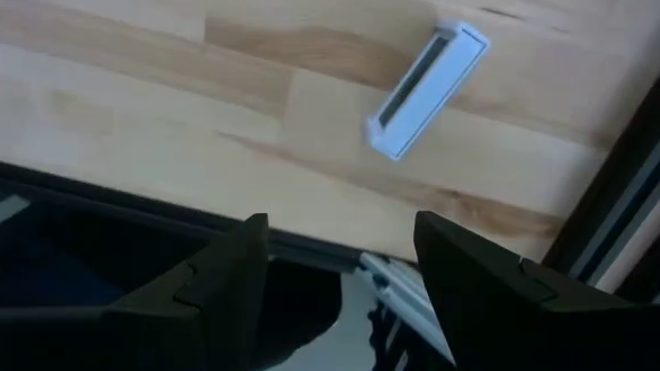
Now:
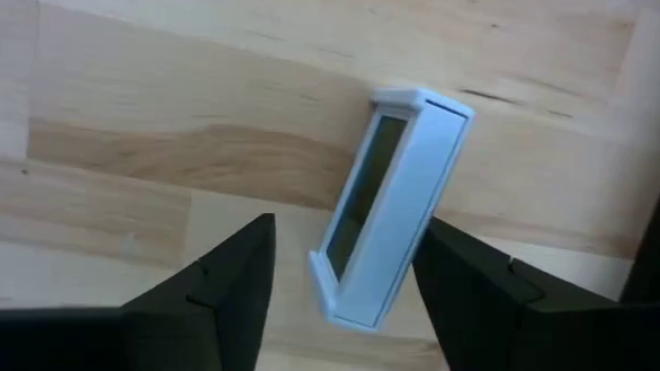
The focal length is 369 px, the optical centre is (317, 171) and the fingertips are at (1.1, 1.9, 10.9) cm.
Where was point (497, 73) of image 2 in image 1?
out of view
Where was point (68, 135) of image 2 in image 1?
[226, 29]
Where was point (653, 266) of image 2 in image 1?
[616, 162]
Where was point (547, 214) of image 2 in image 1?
[544, 108]
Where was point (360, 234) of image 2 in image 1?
[399, 107]
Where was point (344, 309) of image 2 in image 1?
[381, 142]
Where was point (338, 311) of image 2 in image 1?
[378, 143]
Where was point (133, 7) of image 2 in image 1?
out of view
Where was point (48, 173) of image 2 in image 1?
[215, 51]
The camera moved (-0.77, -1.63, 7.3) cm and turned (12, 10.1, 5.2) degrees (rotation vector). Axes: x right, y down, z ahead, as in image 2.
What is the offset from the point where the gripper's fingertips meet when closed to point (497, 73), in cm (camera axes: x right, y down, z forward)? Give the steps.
Same point in image 1: out of view, so can't triangulate
Depth by eye: about 12.5 cm
Right of the camera = (x - centre x) * depth / focal length = (497 - 317) * 12.5 / 369 = 6.1 cm
Down from the camera = (y - centre y) * depth / focal length = (73 - 171) * 12.5 / 369 = -3.3 cm
Offset = (right, down, depth) - fingertips = (6.1, -3.3, 12.5) - (1.1, 1.9, 10.9) = (5.0, -5.2, 1.6) cm
Between the fingers? no
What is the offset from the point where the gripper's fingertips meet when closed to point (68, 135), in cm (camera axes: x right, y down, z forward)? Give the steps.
Same point in image 1: (226, 29)
Lens distortion: small
Without the rotation = (226, 29) rotated by (-12, -10.1, -5.2) degrees = (151, 118)
Parallax in x = 151 - 68 = 83 px
Pixels from centre = 151 - 317 = -166 px
Depth = (focal length * move right - pixels from centre * move ahead) / parallax = (369 * (-0.77) - (-166) * 7.3) / 83 = (-284.13 - (-1211.8)) / 83 = 927.67 / 83 = 11.2 cm
Right of the camera = (x - centre x) * depth / focal length = (68 - 317) * 11.2 / 369 = -7.6 cm
Down from the camera = (y - centre y) * depth / focal length = (135 - 171) * 11.2 / 369 = -1.1 cm
Offset = (right, down, depth) - fingertips = (-7.6, -1.1, 11.2) - (1.1, 1.9, 10.9) = (-8.7, -3.0, 0.3) cm
Between the fingers? no
